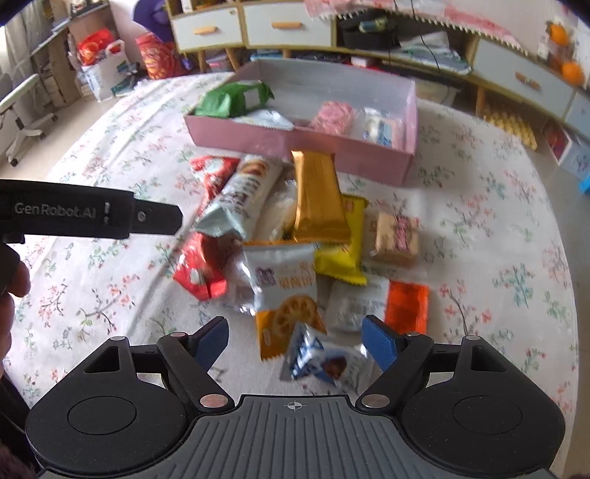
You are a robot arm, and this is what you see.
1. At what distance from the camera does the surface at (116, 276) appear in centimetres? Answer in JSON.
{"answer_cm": 21}
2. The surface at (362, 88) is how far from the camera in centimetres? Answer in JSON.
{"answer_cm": 35}
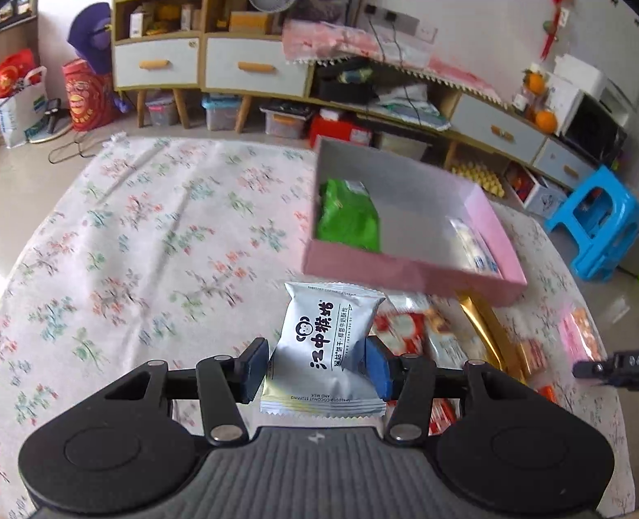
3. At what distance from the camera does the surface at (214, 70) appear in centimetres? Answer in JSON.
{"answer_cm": 86}
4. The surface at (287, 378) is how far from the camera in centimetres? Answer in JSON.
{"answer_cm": 13}
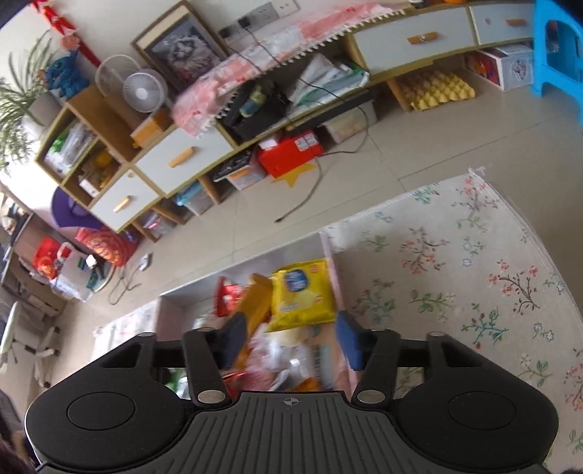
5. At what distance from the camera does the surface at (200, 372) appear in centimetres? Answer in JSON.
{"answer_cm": 7}
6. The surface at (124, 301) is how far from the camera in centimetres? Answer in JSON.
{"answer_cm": 115}
